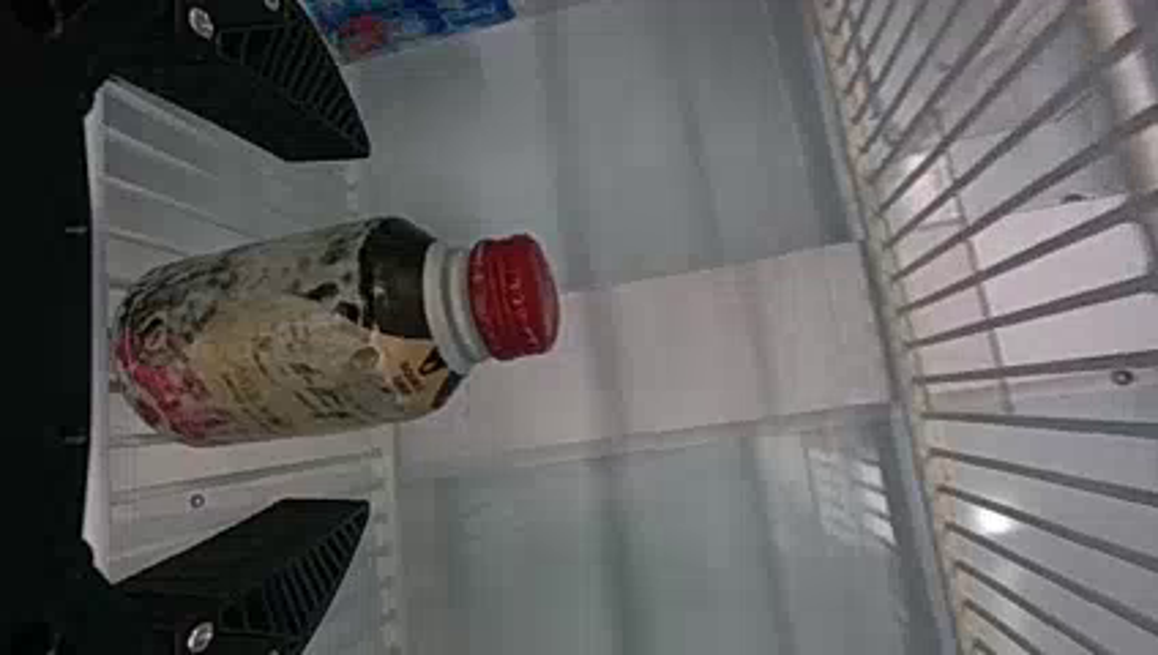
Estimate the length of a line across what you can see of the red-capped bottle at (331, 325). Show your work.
Physical span ≈ 6.3 cm
Edge pixels: (316, 230), (349, 429)
Span in pixels = √((349 - 316)² + (429 - 230)²) = 202 px
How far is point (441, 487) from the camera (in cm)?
34.7
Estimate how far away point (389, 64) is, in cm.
38.0
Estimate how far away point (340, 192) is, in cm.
34.4
